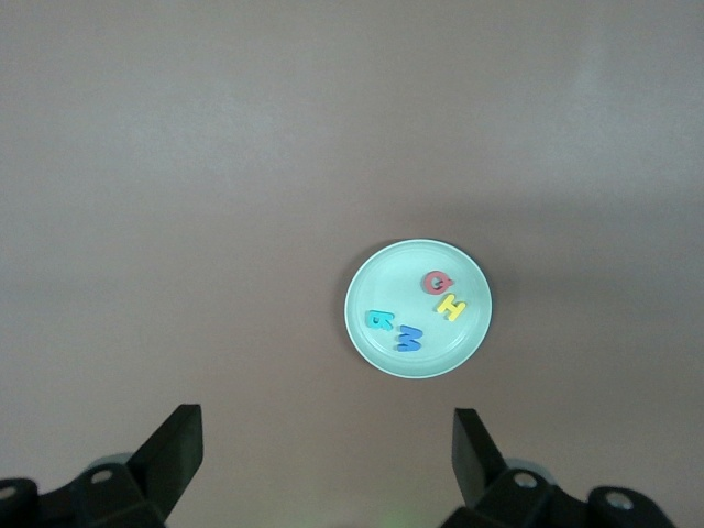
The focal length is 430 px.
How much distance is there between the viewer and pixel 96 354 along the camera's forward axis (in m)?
0.618

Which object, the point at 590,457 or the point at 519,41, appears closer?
the point at 519,41

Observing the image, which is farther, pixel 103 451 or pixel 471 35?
pixel 103 451

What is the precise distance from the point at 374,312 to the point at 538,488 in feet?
1.636

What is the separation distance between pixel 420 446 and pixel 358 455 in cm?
9.8

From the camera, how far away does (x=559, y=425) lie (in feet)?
2.133

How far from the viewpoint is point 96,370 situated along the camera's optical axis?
0.624 meters

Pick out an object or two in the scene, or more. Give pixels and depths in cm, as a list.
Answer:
- green plate (378, 342): 61.1 cm
- blue letter (408, 340): 60.8 cm

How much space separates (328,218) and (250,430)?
0.346 meters

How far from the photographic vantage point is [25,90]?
536 millimetres

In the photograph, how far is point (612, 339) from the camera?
24.41 inches

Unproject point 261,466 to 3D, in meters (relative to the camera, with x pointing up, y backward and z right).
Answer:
(-0.310, -0.662, -0.147)

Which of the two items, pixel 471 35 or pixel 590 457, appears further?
pixel 590 457

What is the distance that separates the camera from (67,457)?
2.150ft

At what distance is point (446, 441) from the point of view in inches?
25.77

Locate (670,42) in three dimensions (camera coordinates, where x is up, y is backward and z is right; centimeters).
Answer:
(28.4, -53.1, 39.5)

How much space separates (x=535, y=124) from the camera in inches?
21.73

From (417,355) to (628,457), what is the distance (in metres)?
0.383
